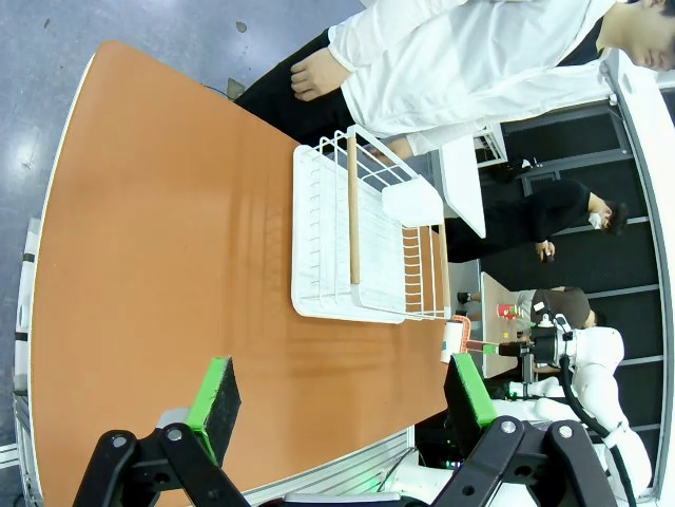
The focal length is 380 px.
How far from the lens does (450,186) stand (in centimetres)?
140.4

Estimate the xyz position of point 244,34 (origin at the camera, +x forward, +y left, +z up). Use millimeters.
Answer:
(1806, 510, 1230)

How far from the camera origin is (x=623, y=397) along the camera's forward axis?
2.503 m

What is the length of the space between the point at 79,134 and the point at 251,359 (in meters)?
0.381

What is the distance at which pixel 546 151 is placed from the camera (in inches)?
132.42

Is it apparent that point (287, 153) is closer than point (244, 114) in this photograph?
No

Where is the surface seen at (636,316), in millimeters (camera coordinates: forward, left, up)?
(2574, -2599, -496)

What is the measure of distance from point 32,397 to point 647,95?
14.372 ft

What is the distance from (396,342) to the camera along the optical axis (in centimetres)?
91.3

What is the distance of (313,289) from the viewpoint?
0.674 meters

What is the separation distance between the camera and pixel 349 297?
2.481 ft

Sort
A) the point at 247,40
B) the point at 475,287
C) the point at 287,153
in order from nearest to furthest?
the point at 287,153 < the point at 247,40 < the point at 475,287

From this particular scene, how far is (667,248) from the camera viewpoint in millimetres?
2384

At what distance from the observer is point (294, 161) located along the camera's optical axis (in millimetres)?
680

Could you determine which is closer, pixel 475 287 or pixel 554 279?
pixel 475 287

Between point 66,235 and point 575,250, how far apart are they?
11.919ft

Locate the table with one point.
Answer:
[157,243]

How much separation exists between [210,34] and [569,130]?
11.220ft
